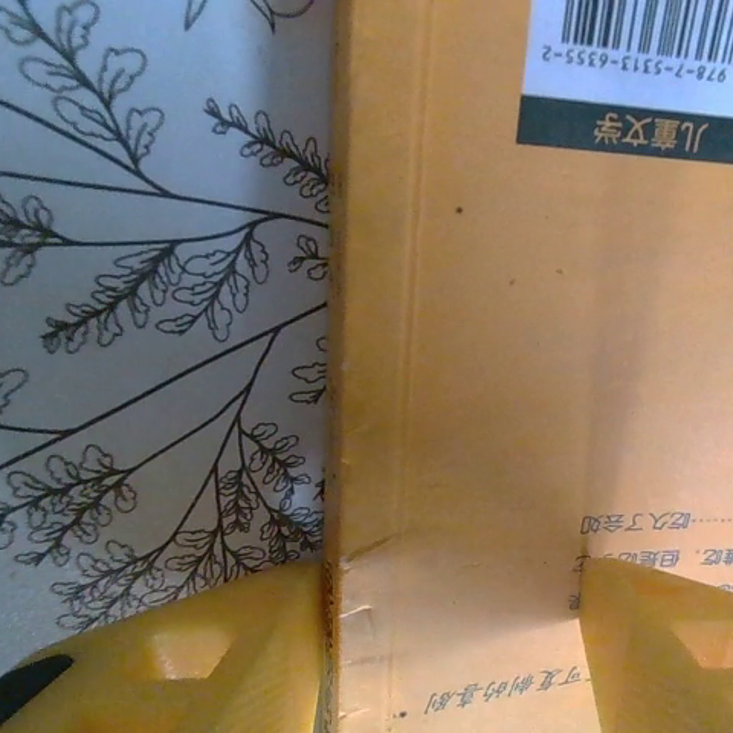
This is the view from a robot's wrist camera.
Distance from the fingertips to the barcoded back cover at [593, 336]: 0.045 m.
